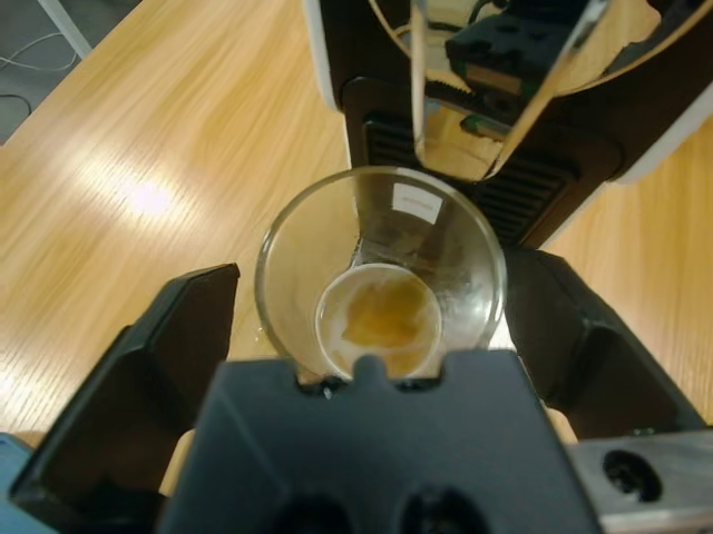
Input: Tell me the distance from the camera to the surface at x=293, y=94. Use cm. Format: JSON
Output: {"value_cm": 27.2}
Input: From this vantage point, how far off is the surface at x=326, y=46? Use cm. Format: JSON
Output: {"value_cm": 9.0}
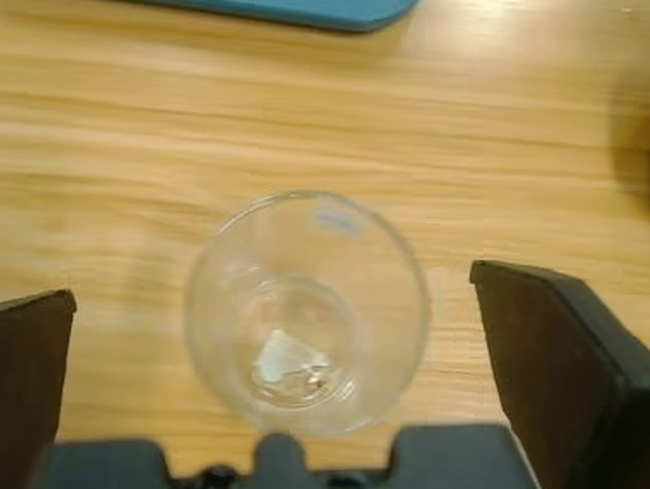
Input: Tell me the distance from the camera to the surface at x=591, y=458. Use cm. Format: JSON
Output: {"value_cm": 7.9}
Input: From this vantage point, how far off is the surface at x=312, y=406? Use cm. Format: JSON
Output: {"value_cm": 21.2}
